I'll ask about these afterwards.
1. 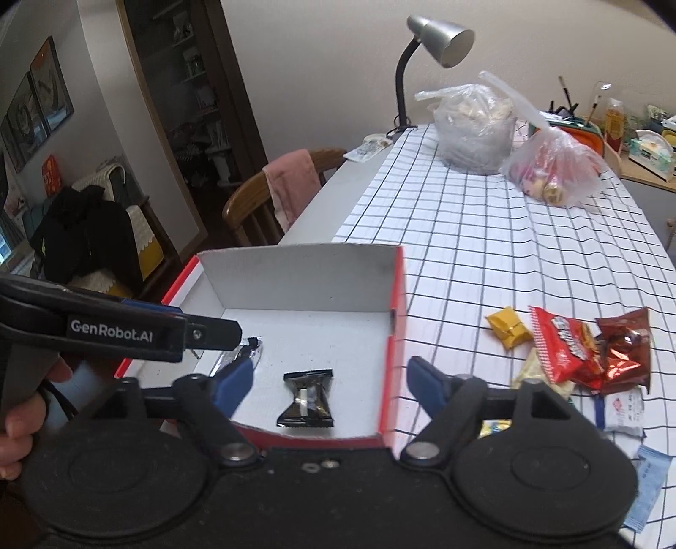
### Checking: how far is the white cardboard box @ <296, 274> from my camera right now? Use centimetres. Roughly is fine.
40

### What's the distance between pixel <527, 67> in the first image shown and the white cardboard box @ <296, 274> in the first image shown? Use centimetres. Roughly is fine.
100

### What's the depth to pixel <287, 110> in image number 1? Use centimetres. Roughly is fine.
110

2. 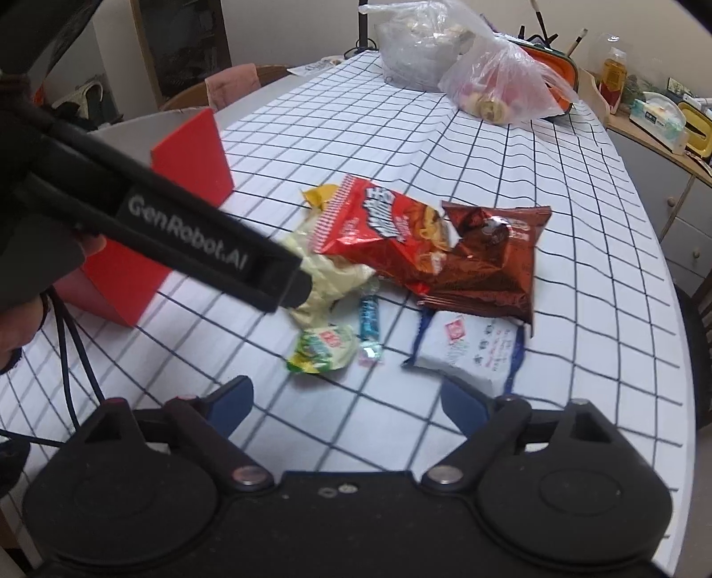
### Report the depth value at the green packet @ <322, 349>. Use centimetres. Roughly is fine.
21

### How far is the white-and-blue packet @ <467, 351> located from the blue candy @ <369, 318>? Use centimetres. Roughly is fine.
7

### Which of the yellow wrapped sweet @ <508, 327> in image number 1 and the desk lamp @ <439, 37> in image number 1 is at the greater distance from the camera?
desk lamp

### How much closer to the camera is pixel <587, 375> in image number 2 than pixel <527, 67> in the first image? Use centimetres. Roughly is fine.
48

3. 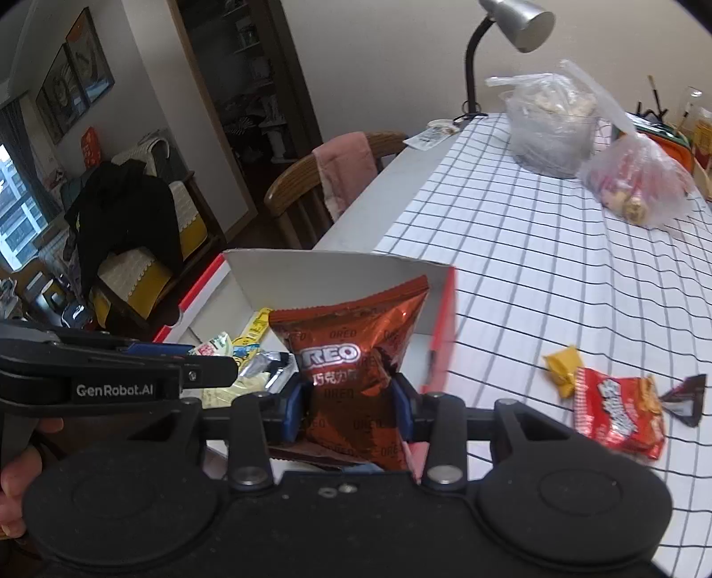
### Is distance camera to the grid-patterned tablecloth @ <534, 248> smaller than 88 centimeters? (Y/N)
Y

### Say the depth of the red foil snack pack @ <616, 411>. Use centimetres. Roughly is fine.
22

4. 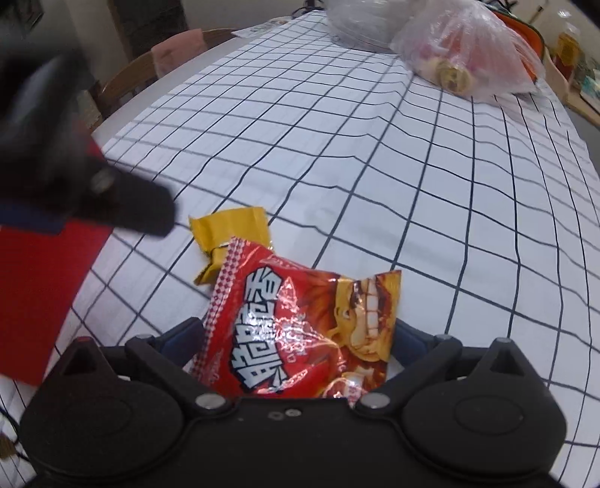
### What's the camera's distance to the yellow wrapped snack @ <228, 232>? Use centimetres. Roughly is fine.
18

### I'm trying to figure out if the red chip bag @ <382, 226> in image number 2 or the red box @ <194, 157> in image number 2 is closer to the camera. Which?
red chip bag

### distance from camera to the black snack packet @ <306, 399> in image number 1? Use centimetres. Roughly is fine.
30

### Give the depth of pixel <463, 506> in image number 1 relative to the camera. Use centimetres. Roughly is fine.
4

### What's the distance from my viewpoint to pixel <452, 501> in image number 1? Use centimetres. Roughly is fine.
4

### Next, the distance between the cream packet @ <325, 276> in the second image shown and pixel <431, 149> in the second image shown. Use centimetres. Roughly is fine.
28

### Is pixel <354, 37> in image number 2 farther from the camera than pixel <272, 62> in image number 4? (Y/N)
Y

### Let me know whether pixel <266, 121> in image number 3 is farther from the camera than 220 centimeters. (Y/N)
Y

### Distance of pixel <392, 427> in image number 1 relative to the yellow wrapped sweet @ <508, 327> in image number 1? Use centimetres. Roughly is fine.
19

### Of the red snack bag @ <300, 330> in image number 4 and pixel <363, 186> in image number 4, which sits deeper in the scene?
pixel <363, 186> in image number 4

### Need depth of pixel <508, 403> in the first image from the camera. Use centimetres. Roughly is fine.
8

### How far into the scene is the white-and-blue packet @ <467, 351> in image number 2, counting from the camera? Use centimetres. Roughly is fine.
20

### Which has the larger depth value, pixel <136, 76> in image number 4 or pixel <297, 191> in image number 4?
pixel <136, 76> in image number 4

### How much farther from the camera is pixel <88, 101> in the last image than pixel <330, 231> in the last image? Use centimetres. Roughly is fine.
101

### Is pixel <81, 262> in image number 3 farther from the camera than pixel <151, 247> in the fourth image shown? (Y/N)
Y

